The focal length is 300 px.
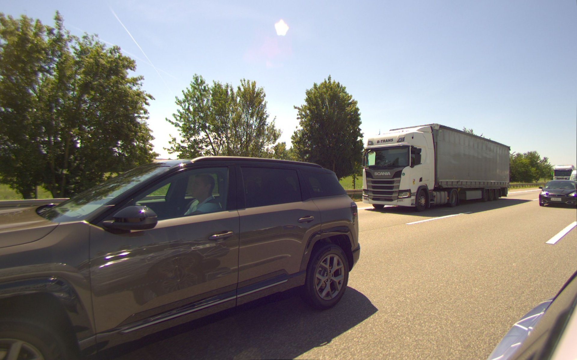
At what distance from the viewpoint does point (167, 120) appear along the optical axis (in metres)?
19.2

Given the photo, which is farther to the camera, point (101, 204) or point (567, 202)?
point (567, 202)

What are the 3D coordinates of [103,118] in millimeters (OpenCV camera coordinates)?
(-8953, -2766, 14746)

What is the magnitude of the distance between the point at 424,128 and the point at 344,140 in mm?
11656

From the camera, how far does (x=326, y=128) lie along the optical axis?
25.2m

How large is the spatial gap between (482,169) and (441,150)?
20.1 ft

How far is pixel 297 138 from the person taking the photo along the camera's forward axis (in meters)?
26.4

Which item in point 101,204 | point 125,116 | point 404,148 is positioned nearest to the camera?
point 101,204

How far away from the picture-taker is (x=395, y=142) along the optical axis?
13.6m

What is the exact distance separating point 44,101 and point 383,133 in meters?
15.6

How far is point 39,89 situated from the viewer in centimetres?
1308

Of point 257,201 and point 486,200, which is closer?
point 257,201

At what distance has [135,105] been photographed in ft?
52.9

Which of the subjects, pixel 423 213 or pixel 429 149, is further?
pixel 429 149

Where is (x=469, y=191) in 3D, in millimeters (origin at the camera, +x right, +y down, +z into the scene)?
(10767, 824, 17404)

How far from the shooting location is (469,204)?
1647cm

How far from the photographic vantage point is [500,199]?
20.1 m

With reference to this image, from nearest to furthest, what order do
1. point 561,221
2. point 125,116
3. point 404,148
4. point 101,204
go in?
point 101,204
point 561,221
point 404,148
point 125,116

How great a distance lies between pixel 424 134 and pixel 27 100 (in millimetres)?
18959

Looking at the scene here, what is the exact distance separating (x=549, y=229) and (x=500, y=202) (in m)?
11.2

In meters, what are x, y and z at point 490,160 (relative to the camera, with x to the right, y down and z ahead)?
(13.49, -1.01, 19.55)

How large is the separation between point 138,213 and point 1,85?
50.3 ft

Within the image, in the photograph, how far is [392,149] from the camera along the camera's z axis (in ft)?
45.9
